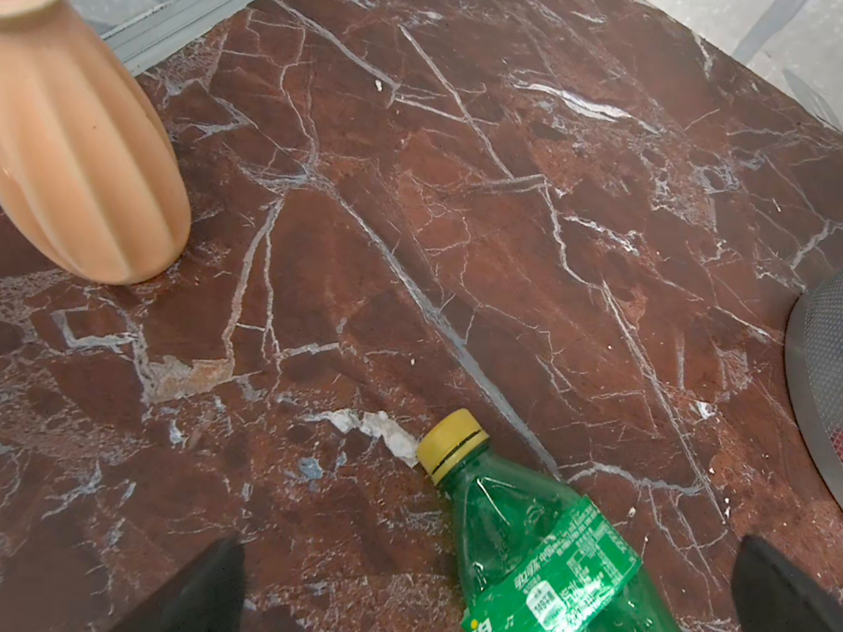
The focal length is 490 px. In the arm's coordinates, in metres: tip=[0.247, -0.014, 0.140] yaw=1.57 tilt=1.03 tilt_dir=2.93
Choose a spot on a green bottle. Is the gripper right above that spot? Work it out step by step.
Green bottle: pixel (569, 624)
Where the gripper would land: (377, 587)
Offset right in the picture ≈ 0.067 m
Offset up in the picture ≈ -0.013 m
Picture right, in the arm's axes = (cos(yaw), sin(yaw)) = (cos(1.57), sin(1.57)) = (0.001, 1.000)
Picture up, in the arm's axes = (-sin(yaw), cos(yaw)) = (-1.000, 0.001)
Move = offset right * picture right + offset up * picture up = 0.067 * (0.001, 1.000) + (-0.013) * (-1.000, 0.001) = (0.013, 0.067) m
Goal = tip + move = (0.247, -0.014) + (0.013, 0.067) = (0.260, 0.053) m
Distance to move = sqrt(0.013^2 + 0.067^2) = 0.068 m
Lined up (within 0.02 m)? 0.068 >= 0.02, so no
